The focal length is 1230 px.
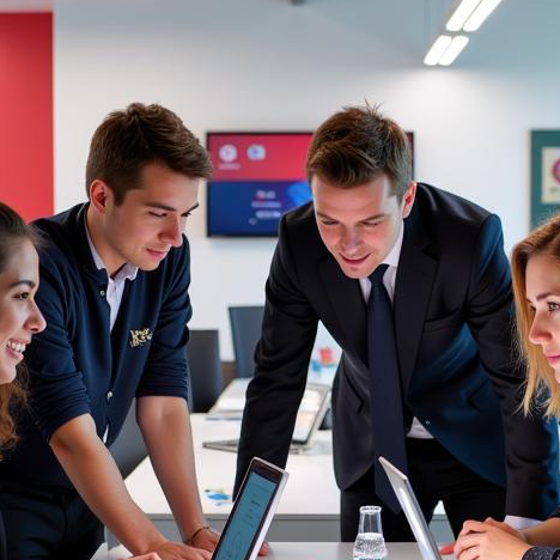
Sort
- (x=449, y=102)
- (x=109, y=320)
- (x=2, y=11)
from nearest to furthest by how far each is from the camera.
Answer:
(x=109, y=320), (x=449, y=102), (x=2, y=11)

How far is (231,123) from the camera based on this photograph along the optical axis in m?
8.68

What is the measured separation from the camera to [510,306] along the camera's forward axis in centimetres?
271

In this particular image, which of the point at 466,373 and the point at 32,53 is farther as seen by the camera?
the point at 32,53

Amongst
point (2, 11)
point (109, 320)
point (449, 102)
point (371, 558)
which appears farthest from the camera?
point (2, 11)

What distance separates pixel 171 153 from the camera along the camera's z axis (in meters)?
2.44

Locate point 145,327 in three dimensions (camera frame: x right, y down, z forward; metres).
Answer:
(-0.29, 0.10, 2.72)

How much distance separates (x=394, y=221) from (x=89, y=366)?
69cm

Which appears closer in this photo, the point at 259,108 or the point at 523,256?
the point at 523,256

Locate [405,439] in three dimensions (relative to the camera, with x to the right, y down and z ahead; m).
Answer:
(0.29, 0.36, 2.80)

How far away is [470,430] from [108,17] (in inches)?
256

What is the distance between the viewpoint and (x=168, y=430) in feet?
9.03

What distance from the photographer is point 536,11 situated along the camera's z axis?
8.54 metres

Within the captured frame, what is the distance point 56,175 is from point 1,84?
188cm

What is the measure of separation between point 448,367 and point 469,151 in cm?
593

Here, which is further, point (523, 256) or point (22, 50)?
point (22, 50)

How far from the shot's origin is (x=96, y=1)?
8.75 metres

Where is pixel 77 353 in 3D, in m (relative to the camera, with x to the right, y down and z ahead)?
(-0.41, 0.15, 2.52)

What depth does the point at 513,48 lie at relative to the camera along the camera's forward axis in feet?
28.1

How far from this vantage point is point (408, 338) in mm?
2745

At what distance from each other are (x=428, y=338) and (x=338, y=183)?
477mm

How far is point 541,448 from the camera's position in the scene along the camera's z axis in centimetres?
255

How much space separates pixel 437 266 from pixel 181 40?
6.31m
